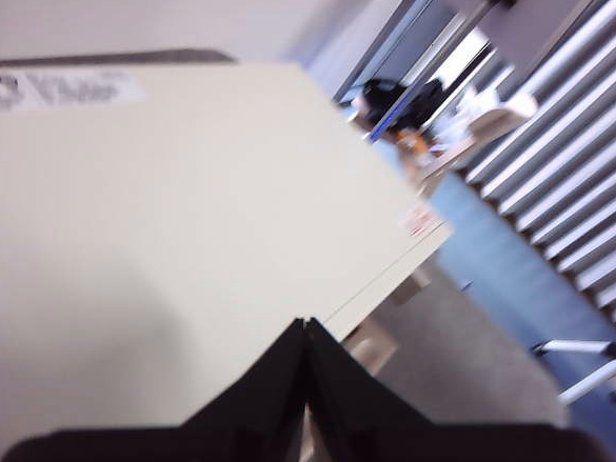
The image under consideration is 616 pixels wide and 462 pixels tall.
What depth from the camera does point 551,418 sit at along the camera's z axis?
0.660 metres

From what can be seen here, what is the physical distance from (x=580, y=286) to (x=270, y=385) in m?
3.003

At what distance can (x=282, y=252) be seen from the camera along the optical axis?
271mm

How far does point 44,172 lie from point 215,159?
0.097 metres

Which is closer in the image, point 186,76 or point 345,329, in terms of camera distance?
point 345,329

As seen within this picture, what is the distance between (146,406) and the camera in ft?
0.594

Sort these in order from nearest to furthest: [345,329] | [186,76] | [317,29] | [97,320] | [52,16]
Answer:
[97,320], [345,329], [186,76], [52,16], [317,29]

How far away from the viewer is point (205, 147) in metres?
0.290

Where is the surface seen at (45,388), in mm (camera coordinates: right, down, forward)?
(-91, 55, 166)

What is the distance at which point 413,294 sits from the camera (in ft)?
1.272

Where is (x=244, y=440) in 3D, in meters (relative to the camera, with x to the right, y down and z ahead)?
(-0.008, 0.027, 0.062)

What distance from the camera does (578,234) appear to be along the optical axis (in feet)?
8.390

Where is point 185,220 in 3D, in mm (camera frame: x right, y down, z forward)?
(-63, -5, 245)

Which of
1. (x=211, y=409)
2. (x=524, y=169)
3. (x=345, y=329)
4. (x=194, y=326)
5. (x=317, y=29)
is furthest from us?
(x=524, y=169)

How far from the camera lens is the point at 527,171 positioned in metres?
2.555

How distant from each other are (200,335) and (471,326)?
1.867 ft

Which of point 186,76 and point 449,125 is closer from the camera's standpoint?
point 186,76

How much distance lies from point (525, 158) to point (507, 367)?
211.3 cm

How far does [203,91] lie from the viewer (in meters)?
0.325

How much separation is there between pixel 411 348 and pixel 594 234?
237.1 cm

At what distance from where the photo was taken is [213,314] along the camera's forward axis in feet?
0.729

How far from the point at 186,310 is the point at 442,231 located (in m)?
0.239

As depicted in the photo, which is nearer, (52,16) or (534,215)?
(52,16)
